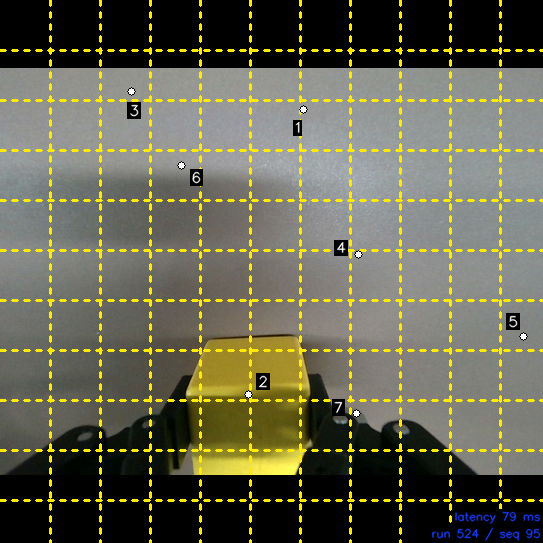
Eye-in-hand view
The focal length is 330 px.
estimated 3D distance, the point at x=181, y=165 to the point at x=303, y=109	6.4 cm
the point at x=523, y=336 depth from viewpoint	18.9 cm
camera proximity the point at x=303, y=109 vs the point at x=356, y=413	The point at x=303, y=109
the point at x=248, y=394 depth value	13.0 cm
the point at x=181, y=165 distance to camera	15.8 cm
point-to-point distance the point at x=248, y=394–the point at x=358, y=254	9.0 cm
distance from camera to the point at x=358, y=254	17.3 cm
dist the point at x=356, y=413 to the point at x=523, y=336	10.7 cm
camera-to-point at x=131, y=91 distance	15.0 cm
